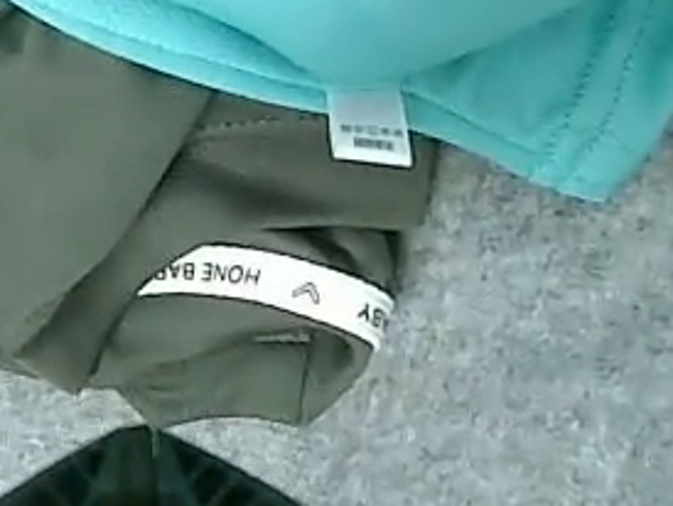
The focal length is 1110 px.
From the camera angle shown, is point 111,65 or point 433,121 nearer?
point 111,65

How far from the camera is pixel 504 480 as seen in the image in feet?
0.776

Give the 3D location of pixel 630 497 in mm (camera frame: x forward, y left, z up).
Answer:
(238, -60, -51)

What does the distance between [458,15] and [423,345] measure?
0.250 ft

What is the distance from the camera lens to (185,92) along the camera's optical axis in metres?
0.186

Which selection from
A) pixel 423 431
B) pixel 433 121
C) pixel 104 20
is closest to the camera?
pixel 104 20

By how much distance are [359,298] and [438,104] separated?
0.124 feet

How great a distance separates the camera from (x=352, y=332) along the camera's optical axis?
0.677 feet

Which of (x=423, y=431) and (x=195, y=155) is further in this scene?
(x=423, y=431)

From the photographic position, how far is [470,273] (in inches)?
8.98

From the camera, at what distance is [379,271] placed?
0.210 metres

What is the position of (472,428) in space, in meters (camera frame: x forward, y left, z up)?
(0.235, -0.028, -0.037)

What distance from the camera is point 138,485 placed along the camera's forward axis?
11.9 centimetres

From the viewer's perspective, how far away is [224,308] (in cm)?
21.2

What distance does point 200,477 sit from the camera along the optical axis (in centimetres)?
12.0

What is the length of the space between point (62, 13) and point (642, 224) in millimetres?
121

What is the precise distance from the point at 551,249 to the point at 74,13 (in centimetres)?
10.7

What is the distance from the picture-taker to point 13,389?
0.763ft

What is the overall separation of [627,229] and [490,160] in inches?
1.40

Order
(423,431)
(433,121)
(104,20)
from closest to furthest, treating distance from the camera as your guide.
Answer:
(104,20)
(433,121)
(423,431)

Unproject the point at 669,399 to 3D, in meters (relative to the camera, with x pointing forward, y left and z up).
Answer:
(0.234, -0.067, -0.030)
